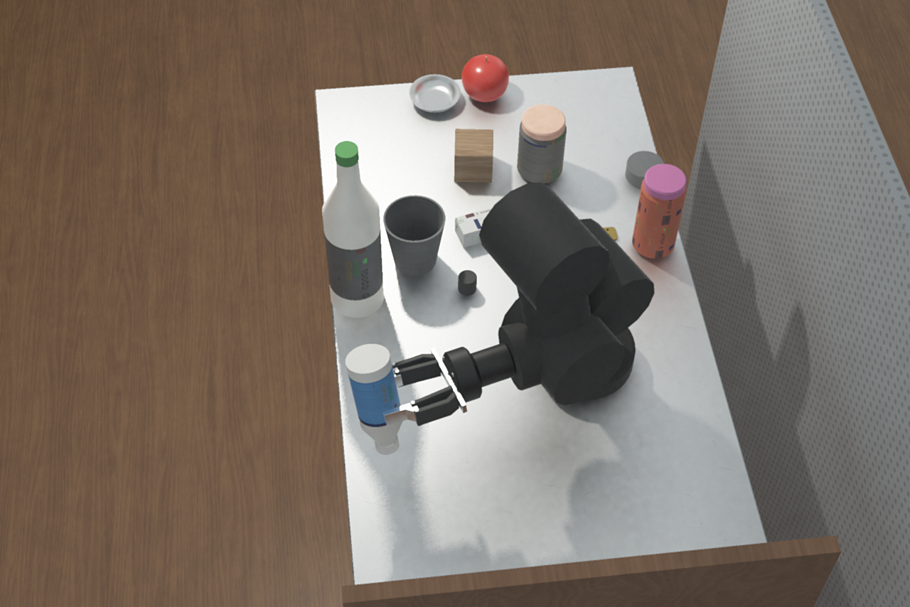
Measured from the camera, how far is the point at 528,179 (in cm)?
208.5

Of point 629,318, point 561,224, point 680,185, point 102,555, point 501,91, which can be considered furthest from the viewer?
point 102,555

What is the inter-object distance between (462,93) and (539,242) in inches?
27.31

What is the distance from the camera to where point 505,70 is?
2.164 m

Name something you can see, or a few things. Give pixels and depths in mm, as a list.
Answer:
- cylinder [640, 166]: 2081 mm

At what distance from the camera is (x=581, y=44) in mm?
3640

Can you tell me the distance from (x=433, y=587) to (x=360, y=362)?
0.971 ft

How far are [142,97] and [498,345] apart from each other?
6.827 feet

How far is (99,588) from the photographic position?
105.16 inches

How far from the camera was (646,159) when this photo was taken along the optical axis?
2.090 meters

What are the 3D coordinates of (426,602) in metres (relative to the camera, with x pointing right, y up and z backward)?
(-0.030, -0.320, -1.469)

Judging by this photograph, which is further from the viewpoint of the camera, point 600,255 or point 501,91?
point 501,91

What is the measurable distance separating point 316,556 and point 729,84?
122.6 centimetres

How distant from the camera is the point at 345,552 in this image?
8.938ft

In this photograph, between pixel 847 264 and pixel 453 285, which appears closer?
pixel 847 264

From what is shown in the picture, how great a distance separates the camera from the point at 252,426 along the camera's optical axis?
290.2cm

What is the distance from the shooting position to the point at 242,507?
2.784 m

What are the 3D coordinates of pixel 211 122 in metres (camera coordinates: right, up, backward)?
(-0.612, 0.455, -3.448)
